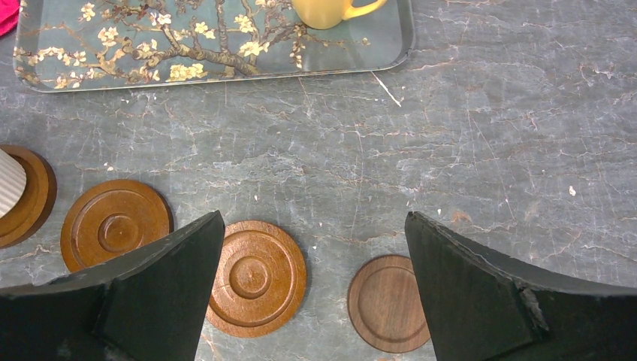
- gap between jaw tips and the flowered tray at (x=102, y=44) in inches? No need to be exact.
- 15 inches
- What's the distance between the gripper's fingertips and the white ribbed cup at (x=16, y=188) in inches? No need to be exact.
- 13 inches
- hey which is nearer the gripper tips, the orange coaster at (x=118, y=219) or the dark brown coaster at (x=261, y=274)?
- The dark brown coaster
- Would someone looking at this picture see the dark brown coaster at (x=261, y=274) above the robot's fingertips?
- No
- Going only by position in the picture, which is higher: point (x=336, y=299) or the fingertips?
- The fingertips
